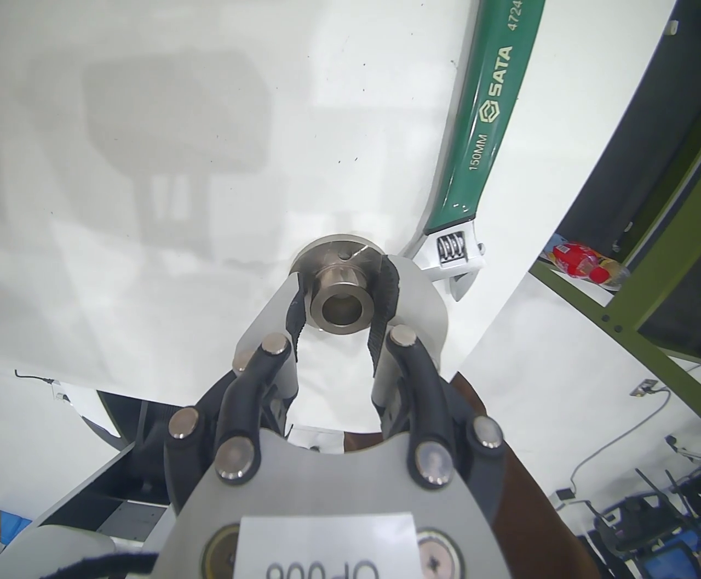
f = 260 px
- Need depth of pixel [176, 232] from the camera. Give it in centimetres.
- 12.5 cm
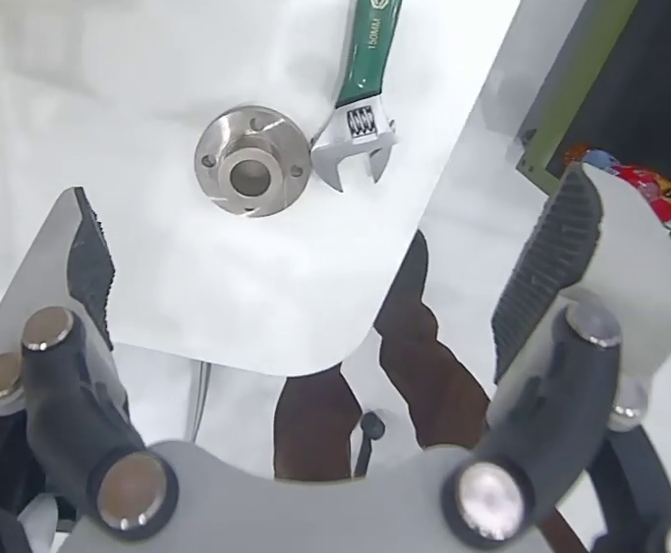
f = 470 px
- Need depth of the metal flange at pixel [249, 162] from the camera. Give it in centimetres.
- 21.8 cm
